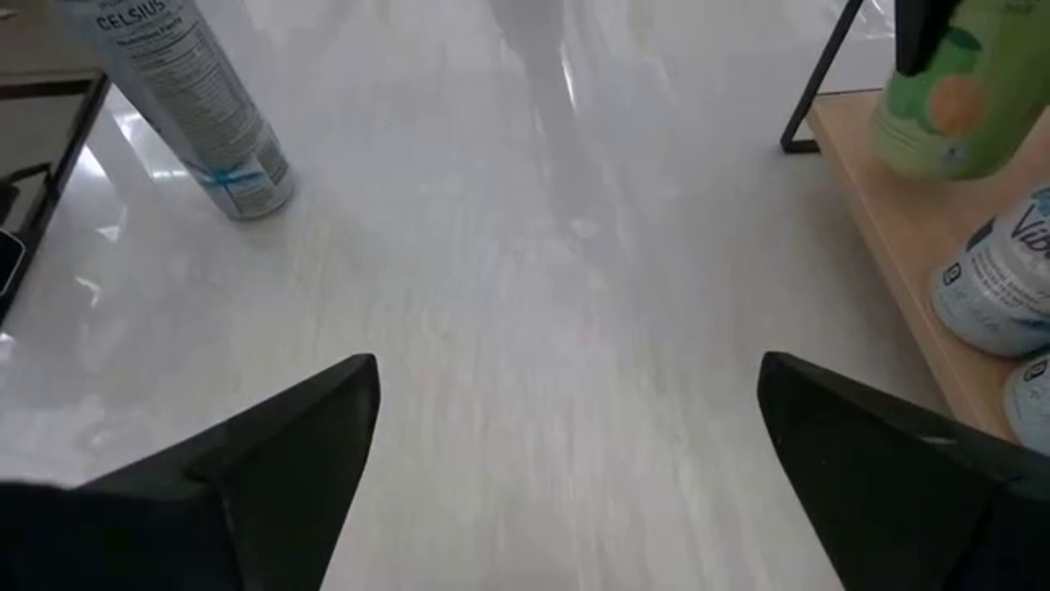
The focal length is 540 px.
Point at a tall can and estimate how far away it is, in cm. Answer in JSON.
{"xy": [151, 38], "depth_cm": 24.7}
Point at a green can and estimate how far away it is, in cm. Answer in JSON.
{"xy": [957, 112], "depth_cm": 25.2}
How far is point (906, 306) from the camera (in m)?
0.28
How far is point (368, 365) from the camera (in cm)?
9.9
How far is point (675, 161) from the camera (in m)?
0.38
